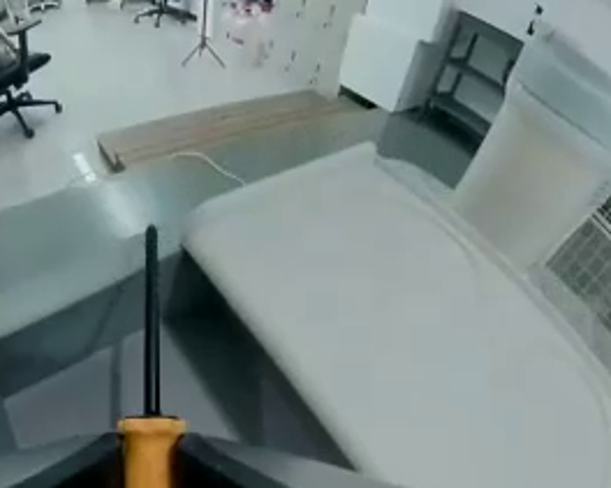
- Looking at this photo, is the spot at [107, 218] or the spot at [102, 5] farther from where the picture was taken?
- the spot at [102, 5]
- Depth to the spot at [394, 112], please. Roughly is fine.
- 8 ft
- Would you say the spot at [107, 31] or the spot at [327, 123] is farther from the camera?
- the spot at [107, 31]
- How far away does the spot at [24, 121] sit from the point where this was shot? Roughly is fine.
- 6 ft
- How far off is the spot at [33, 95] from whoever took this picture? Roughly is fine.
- 7 ft
